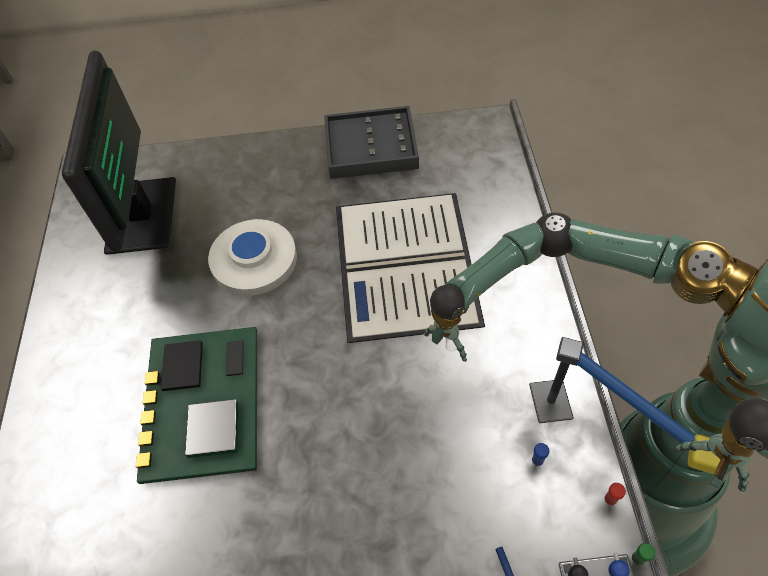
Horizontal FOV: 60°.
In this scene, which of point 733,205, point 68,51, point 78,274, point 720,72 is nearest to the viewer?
point 78,274

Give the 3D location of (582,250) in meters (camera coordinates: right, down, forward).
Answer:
(0.375, -0.071, 1.259)

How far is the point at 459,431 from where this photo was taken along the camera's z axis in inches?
58.51

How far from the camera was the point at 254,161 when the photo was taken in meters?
1.988

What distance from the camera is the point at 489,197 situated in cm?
186.2

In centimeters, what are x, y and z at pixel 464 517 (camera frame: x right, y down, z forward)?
(16.7, 47.6, 138.2)

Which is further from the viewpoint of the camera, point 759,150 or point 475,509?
point 759,150

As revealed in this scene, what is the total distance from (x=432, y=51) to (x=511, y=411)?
2546mm

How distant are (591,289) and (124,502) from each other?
1903 millimetres

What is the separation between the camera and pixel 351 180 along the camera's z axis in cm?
192.5

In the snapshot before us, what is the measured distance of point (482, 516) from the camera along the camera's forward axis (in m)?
1.381

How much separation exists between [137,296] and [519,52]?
2552mm

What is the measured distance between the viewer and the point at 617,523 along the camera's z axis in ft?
4.461

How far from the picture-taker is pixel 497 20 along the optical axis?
3656 millimetres

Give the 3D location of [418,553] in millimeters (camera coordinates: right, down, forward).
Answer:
(70, 537, 1347)

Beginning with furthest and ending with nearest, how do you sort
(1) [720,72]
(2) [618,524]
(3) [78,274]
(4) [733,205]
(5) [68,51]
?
(5) [68,51] > (1) [720,72] > (4) [733,205] > (3) [78,274] > (2) [618,524]

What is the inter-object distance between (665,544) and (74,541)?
1534mm

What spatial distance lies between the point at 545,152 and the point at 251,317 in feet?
6.257

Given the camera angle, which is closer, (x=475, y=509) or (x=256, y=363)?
(x=475, y=509)

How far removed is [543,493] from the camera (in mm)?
1401

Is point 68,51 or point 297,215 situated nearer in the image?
point 297,215

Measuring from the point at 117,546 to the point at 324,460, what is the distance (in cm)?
45.9

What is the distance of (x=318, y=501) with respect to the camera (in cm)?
141.6
